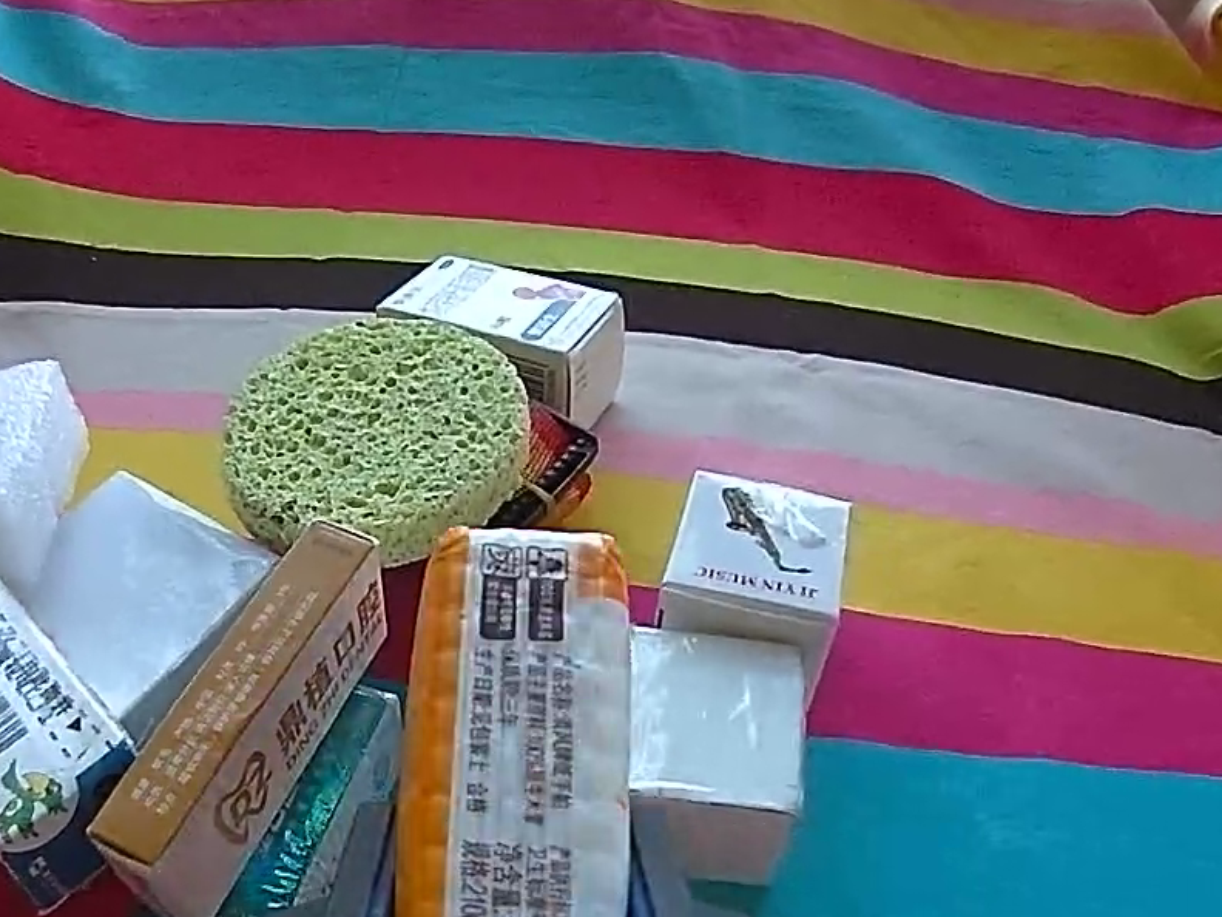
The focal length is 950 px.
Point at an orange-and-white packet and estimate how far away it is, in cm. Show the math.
Position in the image: (514, 778)
Edges: (397, 840), (628, 843)
Size in pixels = √((628 - 397)² + (843 - 840)²) = 231 px
Real size ≈ 2.5 cm
Depth = focal length × real size / size in pixels = 950 × 2.5 / 231 = 10.3 cm
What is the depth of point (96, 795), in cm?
15.1
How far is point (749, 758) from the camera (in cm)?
17.7
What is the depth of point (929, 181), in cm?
40.3
